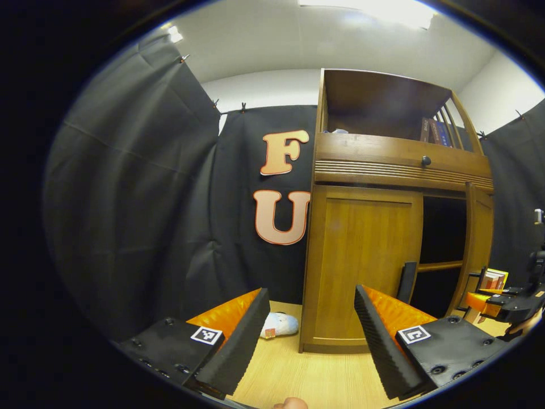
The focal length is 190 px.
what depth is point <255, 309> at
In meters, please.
About 0.111 meters
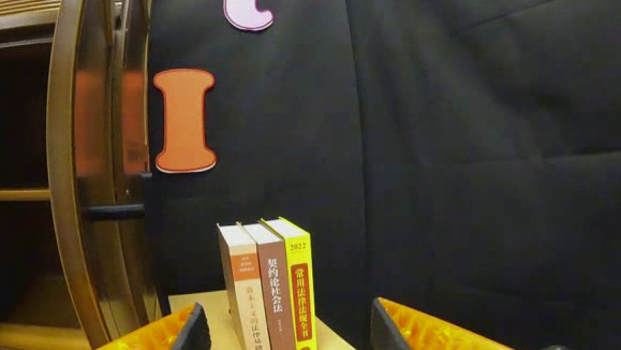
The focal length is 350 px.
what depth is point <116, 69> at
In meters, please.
About 0.375 meters
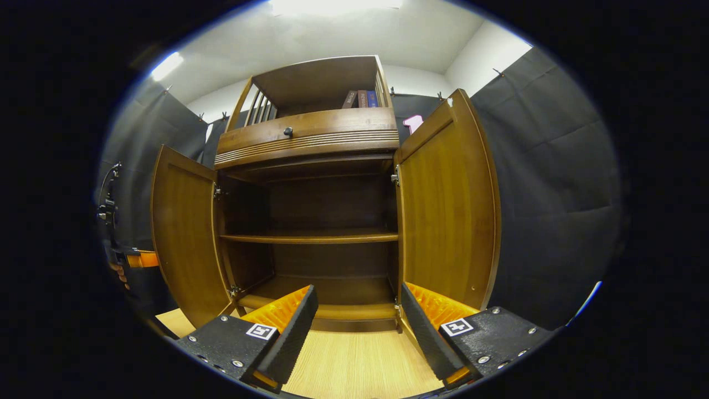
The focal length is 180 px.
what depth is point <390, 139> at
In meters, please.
About 0.444 meters
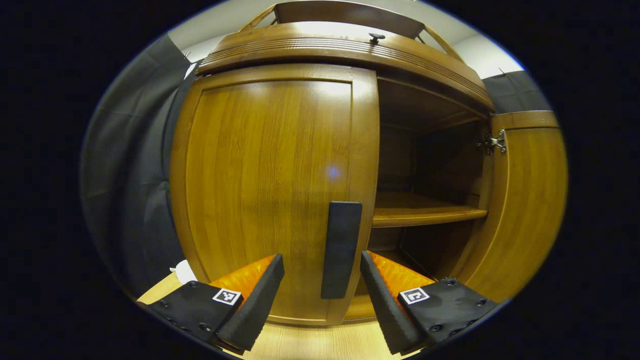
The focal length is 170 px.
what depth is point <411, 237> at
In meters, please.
About 0.512 meters
